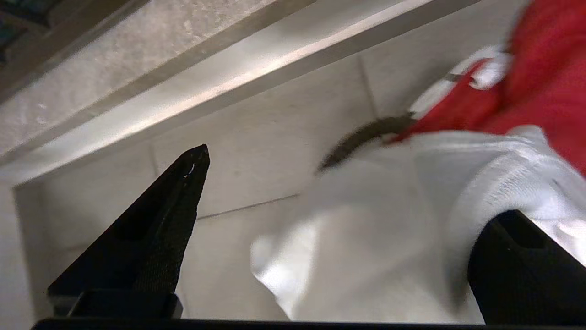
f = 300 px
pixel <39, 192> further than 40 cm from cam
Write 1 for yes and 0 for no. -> 1
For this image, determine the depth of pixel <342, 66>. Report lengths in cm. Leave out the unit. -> 58.3
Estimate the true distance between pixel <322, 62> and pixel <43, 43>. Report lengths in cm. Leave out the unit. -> 45.1
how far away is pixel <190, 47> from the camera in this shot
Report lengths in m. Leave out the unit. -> 0.400
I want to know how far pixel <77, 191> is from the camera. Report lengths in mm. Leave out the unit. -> 927
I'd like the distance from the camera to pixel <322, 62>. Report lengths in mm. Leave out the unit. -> 579
